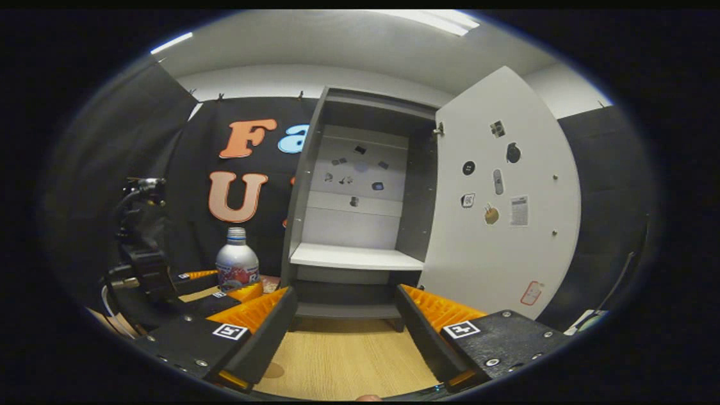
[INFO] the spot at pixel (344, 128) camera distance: 810 mm
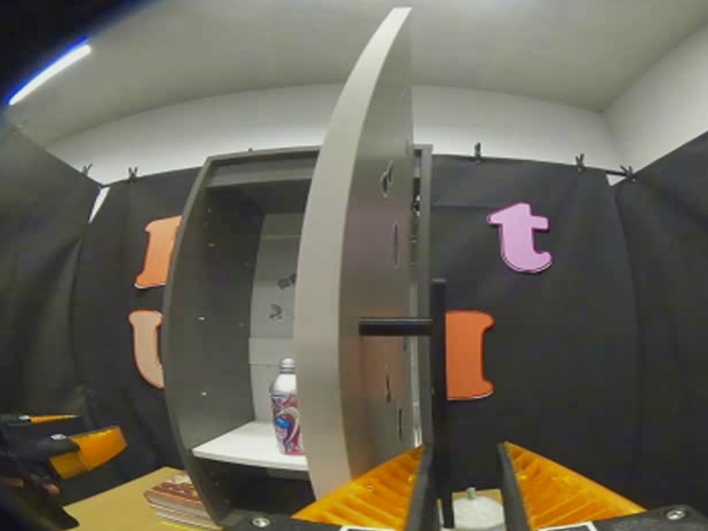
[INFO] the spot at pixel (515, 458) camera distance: 110 mm
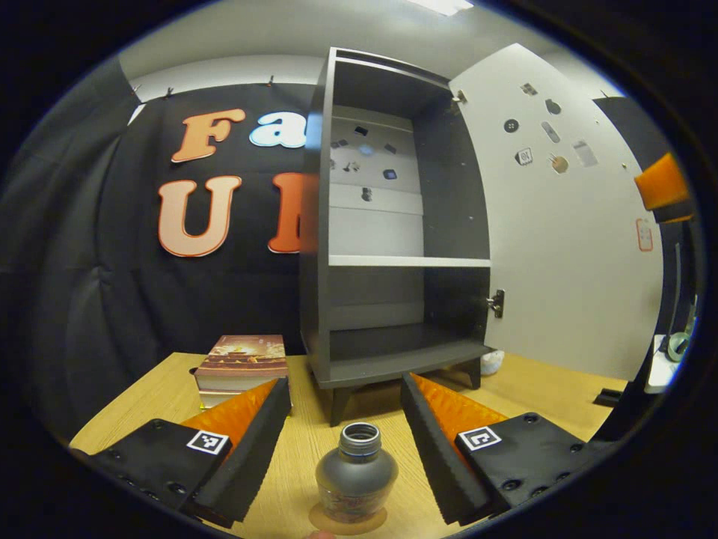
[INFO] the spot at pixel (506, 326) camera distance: 394 mm
